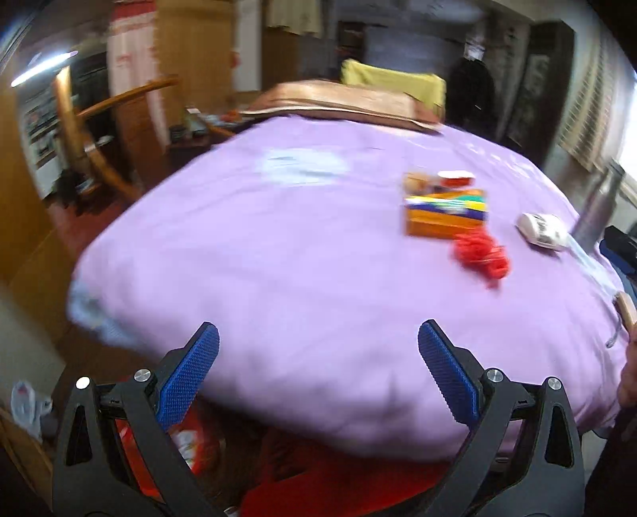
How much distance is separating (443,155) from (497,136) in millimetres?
2117

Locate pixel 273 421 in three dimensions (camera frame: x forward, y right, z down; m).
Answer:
(0.144, -0.033, 0.119)

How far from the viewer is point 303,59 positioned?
1.92 m

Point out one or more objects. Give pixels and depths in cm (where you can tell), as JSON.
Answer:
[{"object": "packet", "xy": [446, 213], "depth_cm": 25.3}, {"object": "red wrapper", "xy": [480, 255], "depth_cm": 21.9}, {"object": "brown cushion", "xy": [342, 100], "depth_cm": 61.2}, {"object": "yellow cloth", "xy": [394, 82], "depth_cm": 107.5}, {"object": "cup", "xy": [542, 232]}, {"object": "bedspread", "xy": [279, 278], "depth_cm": 20.8}]

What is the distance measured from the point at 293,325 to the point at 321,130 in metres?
0.52

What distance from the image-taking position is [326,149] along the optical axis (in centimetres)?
44.7

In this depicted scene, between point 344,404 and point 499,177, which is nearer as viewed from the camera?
point 344,404

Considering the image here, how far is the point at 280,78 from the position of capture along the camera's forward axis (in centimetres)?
197.0

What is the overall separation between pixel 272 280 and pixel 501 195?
18.07 inches

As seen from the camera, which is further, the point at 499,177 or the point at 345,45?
the point at 345,45

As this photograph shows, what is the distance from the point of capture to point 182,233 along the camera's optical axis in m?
0.24

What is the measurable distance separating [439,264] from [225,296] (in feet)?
0.69

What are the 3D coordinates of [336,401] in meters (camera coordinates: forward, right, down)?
(0.139, 0.011, 0.096)

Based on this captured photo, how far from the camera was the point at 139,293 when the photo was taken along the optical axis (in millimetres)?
177

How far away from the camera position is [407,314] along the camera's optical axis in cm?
19.0

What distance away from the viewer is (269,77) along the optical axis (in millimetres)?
1979

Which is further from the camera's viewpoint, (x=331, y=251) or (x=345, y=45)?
(x=345, y=45)

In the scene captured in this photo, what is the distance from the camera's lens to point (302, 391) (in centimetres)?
14.2
